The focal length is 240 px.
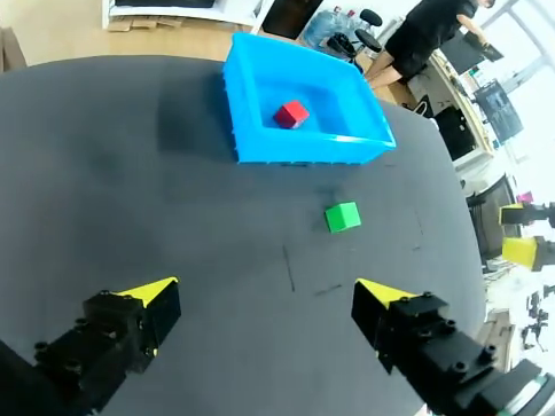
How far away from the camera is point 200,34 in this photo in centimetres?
125.3

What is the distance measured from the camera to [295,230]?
0.28 m

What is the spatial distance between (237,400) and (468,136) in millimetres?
2620

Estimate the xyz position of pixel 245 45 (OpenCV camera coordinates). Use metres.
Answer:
(-0.039, -0.211, 0.260)

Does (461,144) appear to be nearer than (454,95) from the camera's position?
No

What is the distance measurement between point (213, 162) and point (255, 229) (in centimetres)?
8.7

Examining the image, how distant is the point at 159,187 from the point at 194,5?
1627mm

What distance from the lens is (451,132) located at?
1.86m

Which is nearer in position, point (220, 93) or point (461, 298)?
point (220, 93)

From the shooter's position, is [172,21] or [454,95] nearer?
[172,21]

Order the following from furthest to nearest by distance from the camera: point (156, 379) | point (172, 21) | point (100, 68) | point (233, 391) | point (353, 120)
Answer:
point (172, 21), point (353, 120), point (100, 68), point (233, 391), point (156, 379)

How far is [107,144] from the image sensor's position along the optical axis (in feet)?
0.67

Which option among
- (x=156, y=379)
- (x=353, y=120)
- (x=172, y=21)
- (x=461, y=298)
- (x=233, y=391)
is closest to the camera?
(x=156, y=379)

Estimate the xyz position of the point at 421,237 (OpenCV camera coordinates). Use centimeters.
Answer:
(27.3, 6.0, 39.8)

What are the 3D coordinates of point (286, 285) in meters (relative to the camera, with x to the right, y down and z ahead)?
(0.010, 0.084, 0.250)

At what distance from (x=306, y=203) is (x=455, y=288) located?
446mm

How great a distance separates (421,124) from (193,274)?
69.5 centimetres

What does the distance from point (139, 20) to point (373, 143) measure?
1.70 meters

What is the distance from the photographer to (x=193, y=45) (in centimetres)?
120.2

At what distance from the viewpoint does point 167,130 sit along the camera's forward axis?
243 millimetres

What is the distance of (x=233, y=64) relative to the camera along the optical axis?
25.7 cm

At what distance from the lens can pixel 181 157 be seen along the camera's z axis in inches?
9.52

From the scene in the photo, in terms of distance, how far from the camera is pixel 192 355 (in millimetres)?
182
